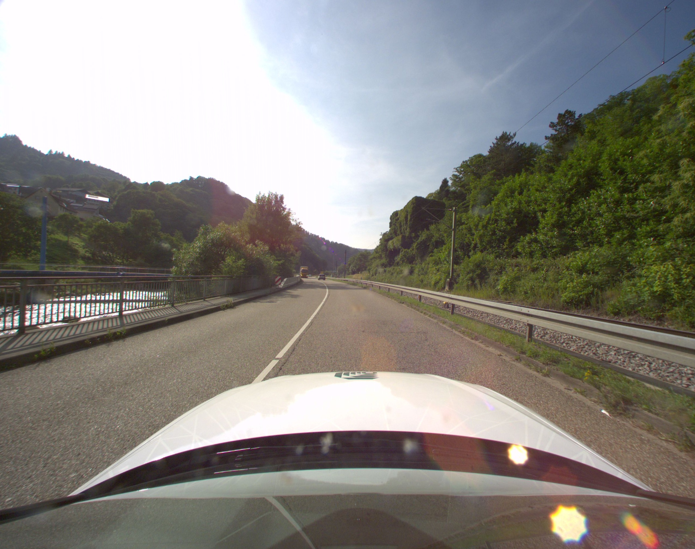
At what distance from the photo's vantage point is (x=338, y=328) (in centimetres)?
741

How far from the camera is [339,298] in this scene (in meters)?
17.1

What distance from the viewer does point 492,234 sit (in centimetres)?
2118

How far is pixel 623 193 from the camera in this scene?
1320 centimetres

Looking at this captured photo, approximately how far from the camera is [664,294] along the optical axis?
817 centimetres

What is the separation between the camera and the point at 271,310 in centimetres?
1128

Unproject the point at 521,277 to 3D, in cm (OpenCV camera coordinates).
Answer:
(981, 28, 1509)

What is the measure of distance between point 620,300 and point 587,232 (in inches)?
276

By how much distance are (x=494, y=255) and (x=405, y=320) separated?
16648 mm

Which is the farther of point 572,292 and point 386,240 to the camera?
point 386,240

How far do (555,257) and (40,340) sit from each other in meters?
21.8

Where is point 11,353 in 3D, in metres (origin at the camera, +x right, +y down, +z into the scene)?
(-5.75, 1.34, 4.38)

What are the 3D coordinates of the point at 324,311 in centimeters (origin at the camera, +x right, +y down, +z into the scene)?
(-112, 158, 1063)

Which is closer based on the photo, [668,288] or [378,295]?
[668,288]

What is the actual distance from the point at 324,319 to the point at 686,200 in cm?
1519

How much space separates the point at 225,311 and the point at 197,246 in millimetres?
12607

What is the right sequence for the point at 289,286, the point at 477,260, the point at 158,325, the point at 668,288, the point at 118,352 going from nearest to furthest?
the point at 118,352 → the point at 158,325 → the point at 668,288 → the point at 477,260 → the point at 289,286

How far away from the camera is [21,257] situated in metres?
60.5

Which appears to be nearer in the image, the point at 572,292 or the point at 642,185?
the point at 572,292

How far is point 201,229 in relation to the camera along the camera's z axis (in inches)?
797

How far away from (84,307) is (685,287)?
17.3 m

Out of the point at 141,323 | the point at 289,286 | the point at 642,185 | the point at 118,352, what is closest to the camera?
the point at 118,352

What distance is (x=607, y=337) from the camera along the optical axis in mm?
3662
